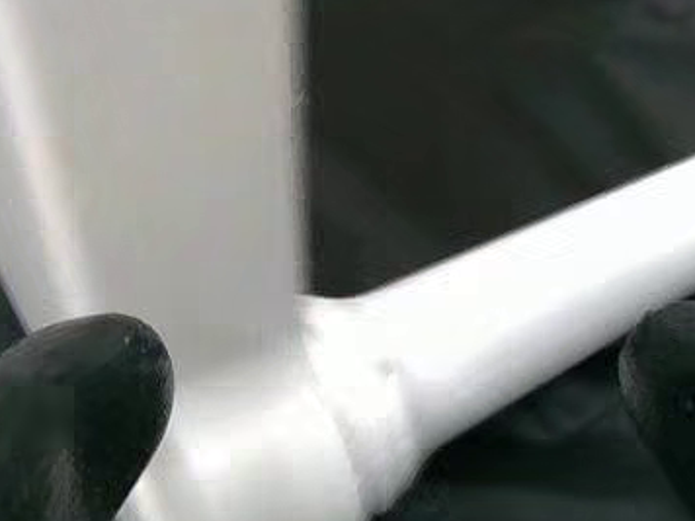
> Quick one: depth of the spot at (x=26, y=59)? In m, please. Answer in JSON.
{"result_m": 0.094}
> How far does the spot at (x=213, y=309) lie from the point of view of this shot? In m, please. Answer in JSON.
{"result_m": 0.126}
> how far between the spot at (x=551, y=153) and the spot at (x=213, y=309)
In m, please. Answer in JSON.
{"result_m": 0.191}
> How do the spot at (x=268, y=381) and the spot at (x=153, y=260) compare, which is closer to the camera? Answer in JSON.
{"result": "spot at (x=153, y=260)"}
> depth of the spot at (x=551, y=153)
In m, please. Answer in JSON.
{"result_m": 0.286}
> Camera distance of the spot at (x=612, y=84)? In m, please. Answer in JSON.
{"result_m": 0.329}
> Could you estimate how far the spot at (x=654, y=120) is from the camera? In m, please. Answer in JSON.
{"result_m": 0.307}
